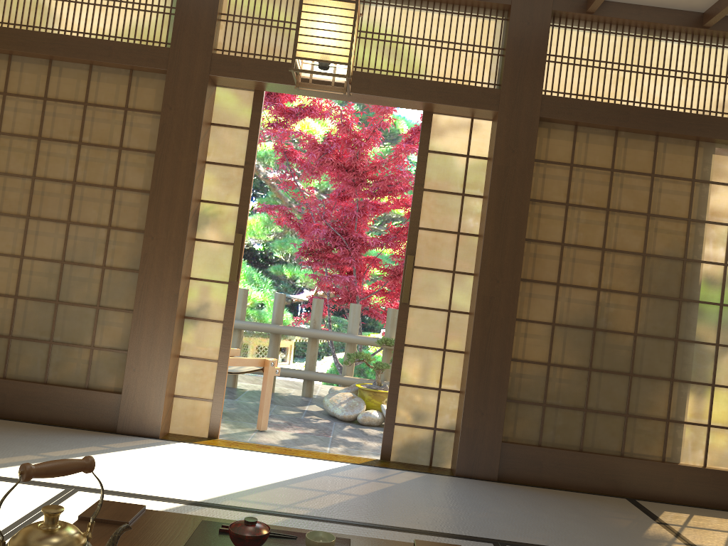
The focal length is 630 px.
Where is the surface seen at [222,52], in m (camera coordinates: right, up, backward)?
(-0.89, 1.39, -3.96)

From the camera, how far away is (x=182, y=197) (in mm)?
3830

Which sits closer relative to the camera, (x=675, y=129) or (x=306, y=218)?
(x=675, y=129)

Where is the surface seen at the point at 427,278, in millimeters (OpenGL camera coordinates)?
(406, -34, -4018)

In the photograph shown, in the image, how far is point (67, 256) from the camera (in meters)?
3.91

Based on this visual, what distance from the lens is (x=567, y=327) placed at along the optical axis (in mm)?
3901

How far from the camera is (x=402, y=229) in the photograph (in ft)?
24.2

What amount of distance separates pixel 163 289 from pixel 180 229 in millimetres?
375

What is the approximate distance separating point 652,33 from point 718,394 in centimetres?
229

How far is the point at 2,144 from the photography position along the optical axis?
393cm

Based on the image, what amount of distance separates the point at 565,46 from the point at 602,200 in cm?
100

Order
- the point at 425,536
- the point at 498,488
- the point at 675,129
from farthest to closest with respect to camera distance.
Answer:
the point at 675,129 → the point at 498,488 → the point at 425,536

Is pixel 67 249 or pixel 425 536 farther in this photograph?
pixel 67 249

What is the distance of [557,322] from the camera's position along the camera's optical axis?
390 centimetres

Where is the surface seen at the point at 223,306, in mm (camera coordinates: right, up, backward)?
(-893, -210, -4009)

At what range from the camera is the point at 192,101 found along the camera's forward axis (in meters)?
3.85

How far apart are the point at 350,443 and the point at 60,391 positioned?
203cm

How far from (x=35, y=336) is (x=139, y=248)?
83cm

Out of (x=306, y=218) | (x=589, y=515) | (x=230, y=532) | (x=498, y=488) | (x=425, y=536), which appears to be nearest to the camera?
(x=230, y=532)

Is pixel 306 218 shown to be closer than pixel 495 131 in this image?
No

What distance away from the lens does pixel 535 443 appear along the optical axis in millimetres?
3872

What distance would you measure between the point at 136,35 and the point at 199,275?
1.55 metres

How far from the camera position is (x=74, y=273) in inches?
154
